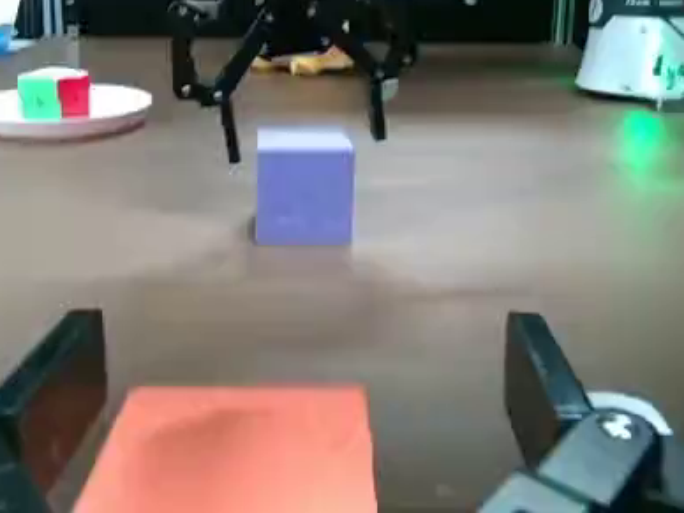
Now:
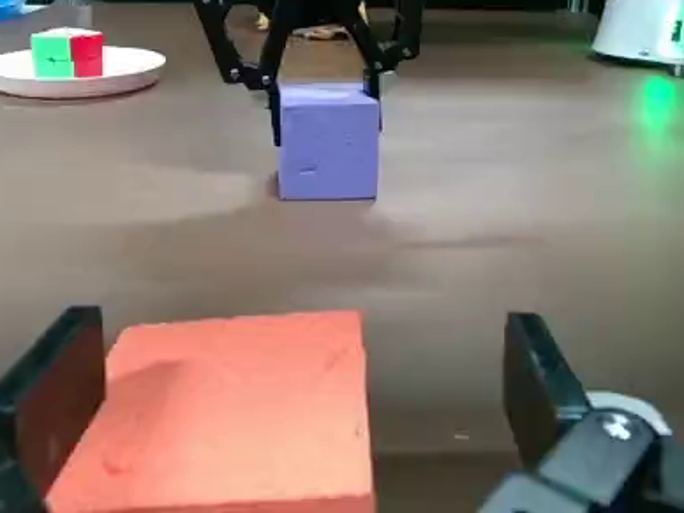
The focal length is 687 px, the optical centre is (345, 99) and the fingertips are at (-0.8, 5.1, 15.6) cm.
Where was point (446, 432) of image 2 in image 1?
[431, 487]
